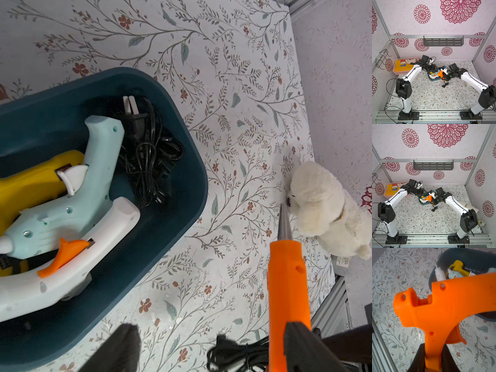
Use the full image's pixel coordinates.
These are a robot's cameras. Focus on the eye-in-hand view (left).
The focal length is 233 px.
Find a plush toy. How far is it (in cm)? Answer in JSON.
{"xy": [326, 209], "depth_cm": 45.5}
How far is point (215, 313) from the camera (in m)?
0.362
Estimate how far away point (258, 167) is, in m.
0.442
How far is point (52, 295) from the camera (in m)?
0.186
